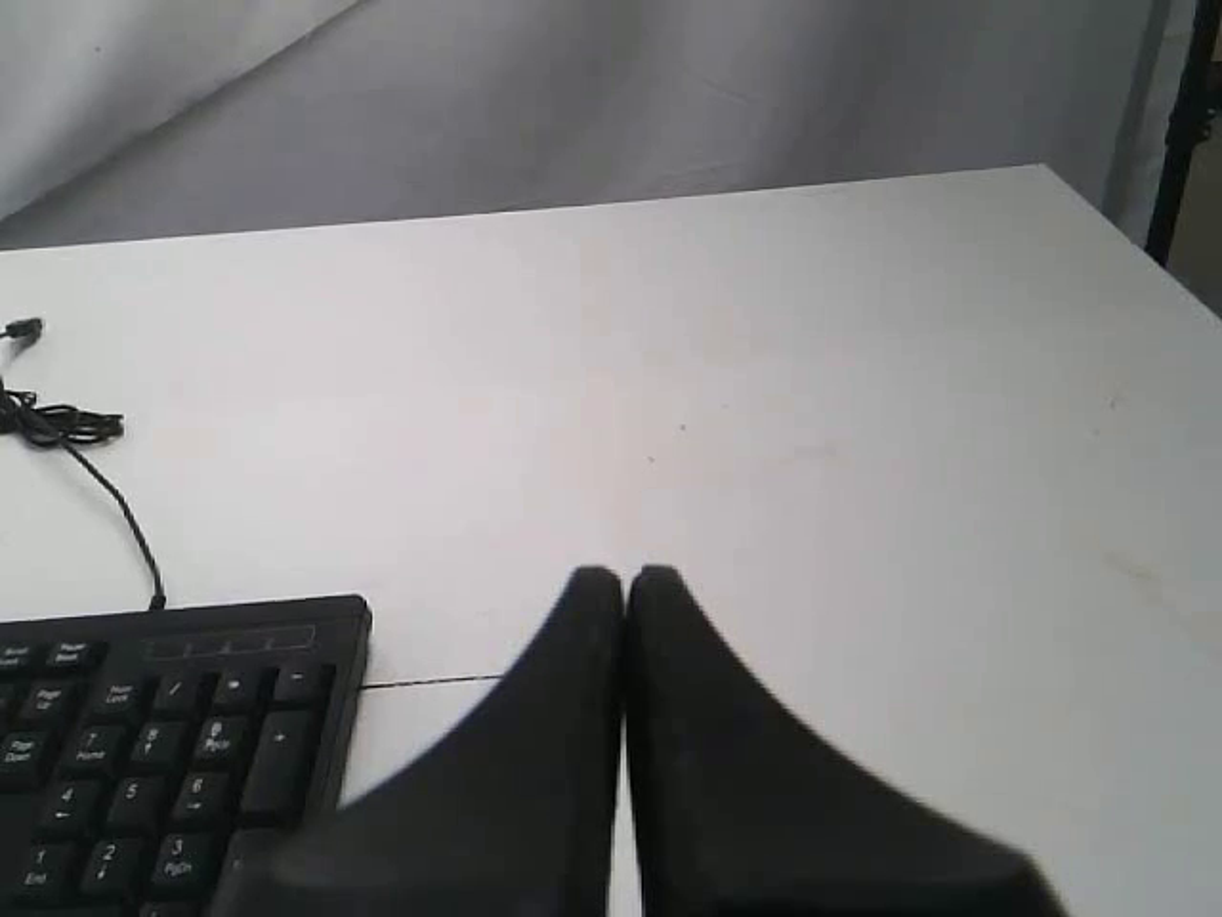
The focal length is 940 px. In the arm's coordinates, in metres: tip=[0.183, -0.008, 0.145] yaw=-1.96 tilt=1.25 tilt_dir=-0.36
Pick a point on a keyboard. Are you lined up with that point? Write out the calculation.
Keyboard: pixel (163, 755)
Going straight down, the gripper lands: below the image
Offset right in the image ≈ -0.144 m
Offset up in the image ≈ 0.085 m
Image right, in the arm's axes = (cos(yaw), sin(yaw)) = (cos(-1.96), sin(-1.96)) = (-0.379, -0.925)
Image up, in the arm's axes = (-sin(yaw), cos(yaw)) = (0.925, -0.379)
Move = offset right × image right + offset up × image up = -0.144 × (-0.379, -0.925) + 0.085 × (0.925, -0.379) = (0.133, 0.101) m
New position = tip + move = (0.183, -0.008) + (0.133, 0.101) = (0.316, 0.093) m
Length of the move = √(0.133² + 0.101²) = 0.167 m
Lined up (within 0.02 m)? 0.167 ≥ 0.02, so no
